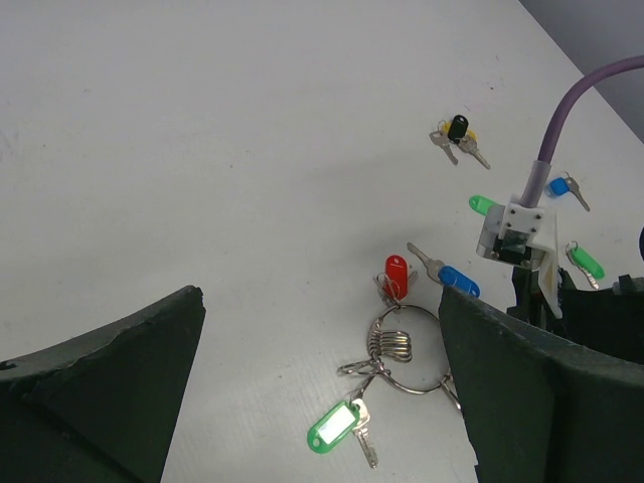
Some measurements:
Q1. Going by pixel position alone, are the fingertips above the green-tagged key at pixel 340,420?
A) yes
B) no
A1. A) yes

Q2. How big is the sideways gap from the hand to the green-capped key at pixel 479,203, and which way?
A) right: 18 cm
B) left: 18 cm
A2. A) right: 18 cm

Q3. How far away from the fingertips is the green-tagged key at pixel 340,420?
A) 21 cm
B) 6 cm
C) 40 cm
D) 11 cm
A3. A) 21 cm

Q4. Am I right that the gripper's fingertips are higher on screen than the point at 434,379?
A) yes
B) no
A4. A) yes

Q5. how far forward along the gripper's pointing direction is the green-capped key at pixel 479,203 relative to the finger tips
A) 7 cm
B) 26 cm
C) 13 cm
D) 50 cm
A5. B) 26 cm

